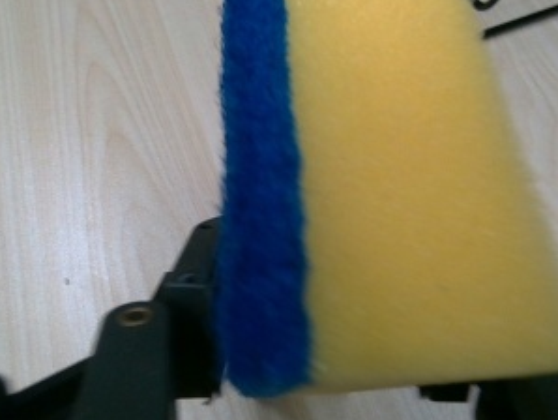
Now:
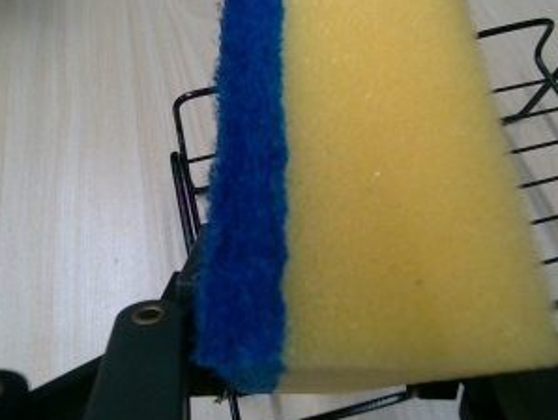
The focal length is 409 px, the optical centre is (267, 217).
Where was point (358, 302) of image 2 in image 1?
moved
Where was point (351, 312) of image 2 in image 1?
moved
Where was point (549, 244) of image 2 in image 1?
out of view
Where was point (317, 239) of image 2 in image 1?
moved
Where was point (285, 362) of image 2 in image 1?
on the gripper
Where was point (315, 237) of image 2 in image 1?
moved
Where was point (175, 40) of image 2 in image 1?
out of view
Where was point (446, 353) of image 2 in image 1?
on the gripper
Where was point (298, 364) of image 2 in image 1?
on the gripper
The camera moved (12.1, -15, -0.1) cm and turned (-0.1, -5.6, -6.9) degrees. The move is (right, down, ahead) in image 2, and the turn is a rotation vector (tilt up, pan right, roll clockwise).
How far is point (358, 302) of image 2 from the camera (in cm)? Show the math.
In image 1: it moved, so can't triangulate
Depth by eye: about 5.8 cm
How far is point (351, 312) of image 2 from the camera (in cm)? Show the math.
In image 1: it moved, so can't triangulate
Depth by eye: about 5.7 cm
